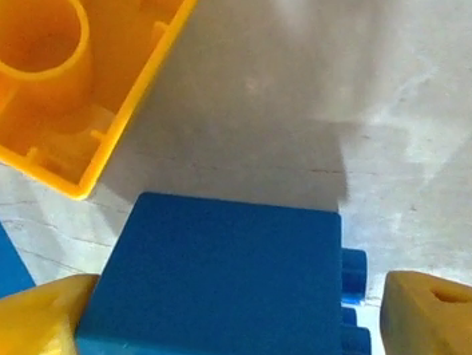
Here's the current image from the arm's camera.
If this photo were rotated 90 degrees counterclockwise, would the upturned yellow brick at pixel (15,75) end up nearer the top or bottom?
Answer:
bottom
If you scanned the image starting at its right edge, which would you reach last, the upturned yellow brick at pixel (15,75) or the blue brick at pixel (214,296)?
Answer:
the upturned yellow brick
